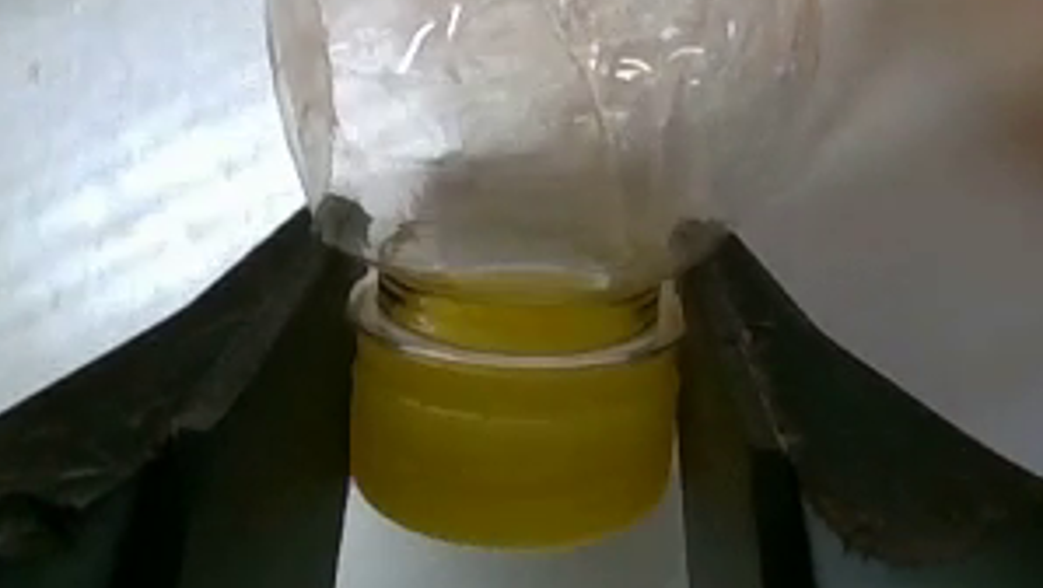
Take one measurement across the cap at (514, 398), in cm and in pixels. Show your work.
Physical span ≈ 2.6 cm
Endpoints: (508, 549), (519, 279)
Span in pixels = √((519 − 508)² + (549 − 279)²) = 270 px
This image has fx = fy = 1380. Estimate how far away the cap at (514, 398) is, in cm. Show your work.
Distance from the camera = focal length × physical span / span in pixels = 1380 × 2.6 / 270 = 13.3 cm
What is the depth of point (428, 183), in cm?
11.9
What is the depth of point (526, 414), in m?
0.124
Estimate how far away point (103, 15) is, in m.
0.169
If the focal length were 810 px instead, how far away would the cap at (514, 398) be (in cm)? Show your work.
Distance from the camera = focal length × physical span / span in pixels = 810 × 2.6 / 270 = 7.8 cm
